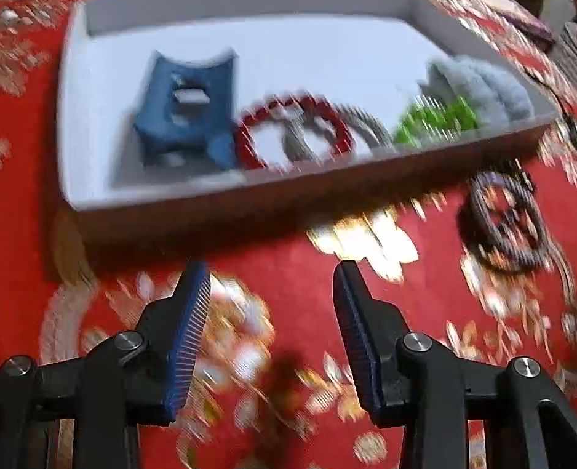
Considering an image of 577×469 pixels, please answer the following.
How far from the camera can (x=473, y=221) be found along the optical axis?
0.659 ft

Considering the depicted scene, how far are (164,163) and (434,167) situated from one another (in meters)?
0.149

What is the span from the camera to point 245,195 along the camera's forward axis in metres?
0.153

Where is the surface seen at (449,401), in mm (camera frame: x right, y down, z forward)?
(30, 31, 61)

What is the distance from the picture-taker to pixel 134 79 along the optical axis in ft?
0.718

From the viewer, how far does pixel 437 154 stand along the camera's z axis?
18.8 centimetres

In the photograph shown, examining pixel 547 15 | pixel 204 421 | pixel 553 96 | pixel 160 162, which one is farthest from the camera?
pixel 547 15

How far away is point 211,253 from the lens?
6.42 inches

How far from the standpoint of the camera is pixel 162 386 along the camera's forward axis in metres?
0.070

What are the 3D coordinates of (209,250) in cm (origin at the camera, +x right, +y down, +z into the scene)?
(-3.4, 0.7, 16.3)

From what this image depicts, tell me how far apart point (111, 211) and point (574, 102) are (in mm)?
486

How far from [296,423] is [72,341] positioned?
91 mm

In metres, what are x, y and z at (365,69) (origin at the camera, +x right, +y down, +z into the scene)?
(0.061, -0.125, 0.268)

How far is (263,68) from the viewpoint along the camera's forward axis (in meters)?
0.245

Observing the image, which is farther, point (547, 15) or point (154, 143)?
point (547, 15)

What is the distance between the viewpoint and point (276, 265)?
16.5 centimetres

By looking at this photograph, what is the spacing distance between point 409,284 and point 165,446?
0.125 meters

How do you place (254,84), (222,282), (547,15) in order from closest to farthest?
(222,282), (254,84), (547,15)

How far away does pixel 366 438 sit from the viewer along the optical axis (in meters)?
0.129

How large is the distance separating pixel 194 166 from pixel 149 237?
0.155 ft

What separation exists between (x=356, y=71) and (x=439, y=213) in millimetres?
131

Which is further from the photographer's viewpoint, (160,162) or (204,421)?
(160,162)
